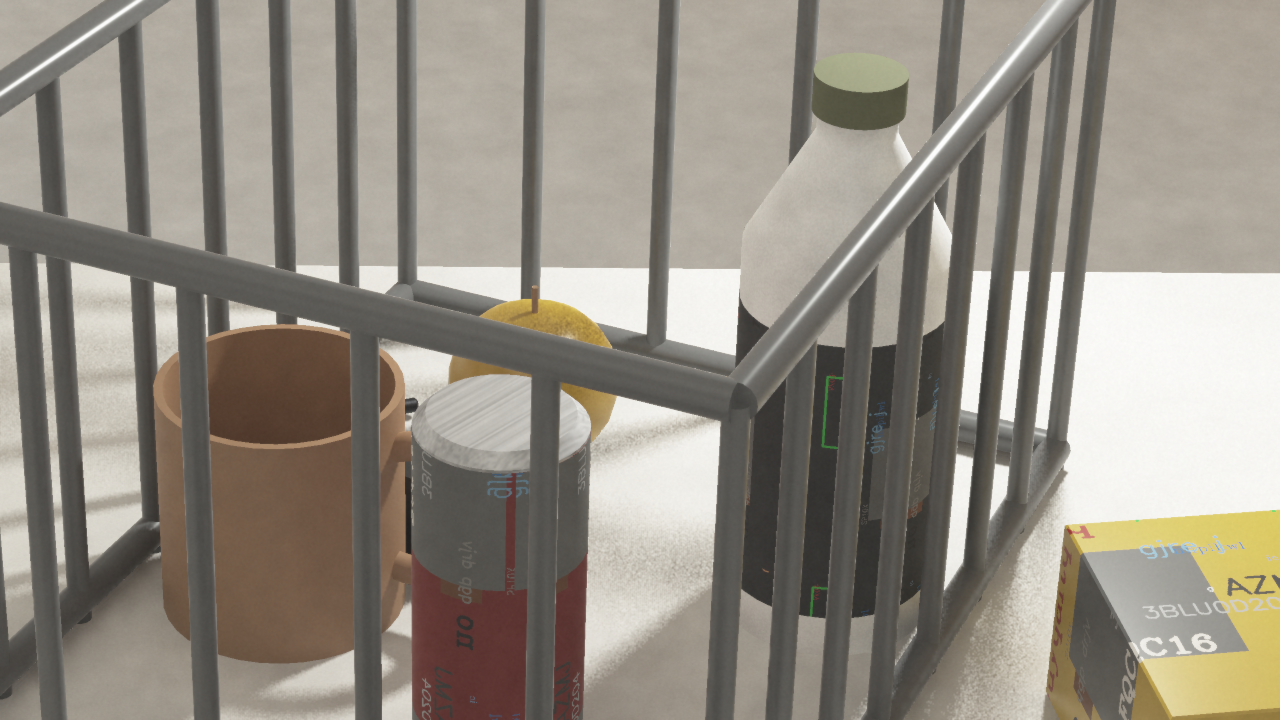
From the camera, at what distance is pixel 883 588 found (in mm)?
1017

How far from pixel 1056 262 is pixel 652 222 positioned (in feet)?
5.079

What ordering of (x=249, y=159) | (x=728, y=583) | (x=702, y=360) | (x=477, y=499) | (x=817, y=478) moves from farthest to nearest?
(x=249, y=159) > (x=702, y=360) > (x=817, y=478) > (x=477, y=499) > (x=728, y=583)

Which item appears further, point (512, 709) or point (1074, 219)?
point (1074, 219)

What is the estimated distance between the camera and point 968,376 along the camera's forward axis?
1.263 m

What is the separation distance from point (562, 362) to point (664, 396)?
0.029 metres

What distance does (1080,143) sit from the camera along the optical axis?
1.140 metres

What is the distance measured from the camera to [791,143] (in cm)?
118.7

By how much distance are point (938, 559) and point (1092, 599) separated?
0.061m

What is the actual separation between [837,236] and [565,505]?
0.136 m

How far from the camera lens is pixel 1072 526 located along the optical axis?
1046 mm

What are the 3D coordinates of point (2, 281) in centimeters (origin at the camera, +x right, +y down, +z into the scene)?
(-25.4, -3.1, 130.5)

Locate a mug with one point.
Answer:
(281, 492)

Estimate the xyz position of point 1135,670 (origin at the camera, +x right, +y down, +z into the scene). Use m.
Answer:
(0.149, 0.094, 0.985)

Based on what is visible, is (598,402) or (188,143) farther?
(188,143)

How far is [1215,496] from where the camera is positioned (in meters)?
1.192

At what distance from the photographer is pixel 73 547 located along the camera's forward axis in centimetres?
108.2

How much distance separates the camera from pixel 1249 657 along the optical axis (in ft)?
3.230
